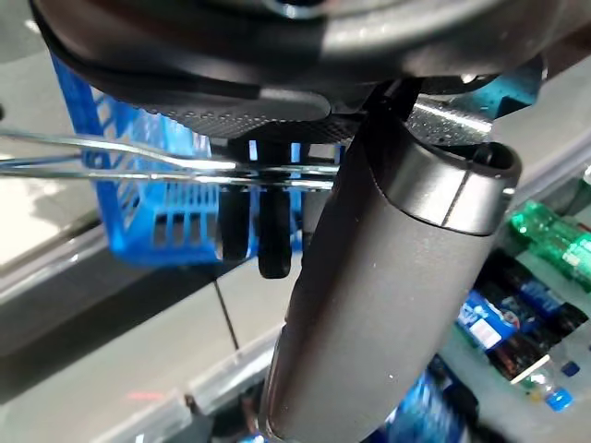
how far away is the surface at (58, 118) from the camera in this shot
I'd say 23.7 in.
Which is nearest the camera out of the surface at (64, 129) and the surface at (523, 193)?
The surface at (523, 193) is closest.
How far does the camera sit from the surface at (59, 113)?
Looks like 23.6 in.
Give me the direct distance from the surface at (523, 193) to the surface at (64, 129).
34.9 in
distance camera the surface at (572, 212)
Roughly 27.0 in.
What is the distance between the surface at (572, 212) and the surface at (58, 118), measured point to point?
Estimated: 44.3 in.
